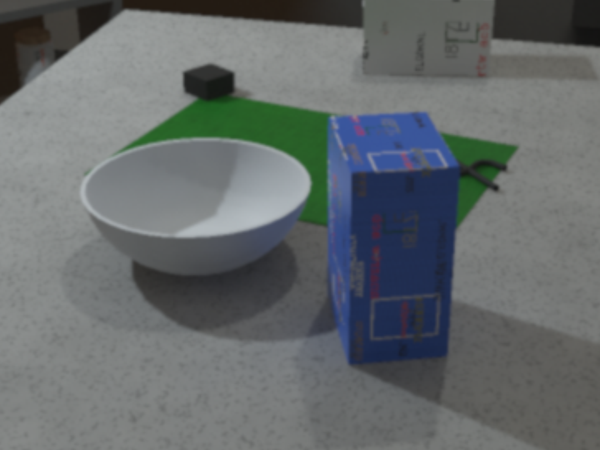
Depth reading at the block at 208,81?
The block at 208,81 lies at roughly 42.4 inches from the camera.

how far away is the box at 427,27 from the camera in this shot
The camera is separated from the box at 427,27 by 44.3 inches.

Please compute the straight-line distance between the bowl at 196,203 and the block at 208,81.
As the crow flies, the bowl at 196,203 to the block at 208,81 is 9.4 inches.

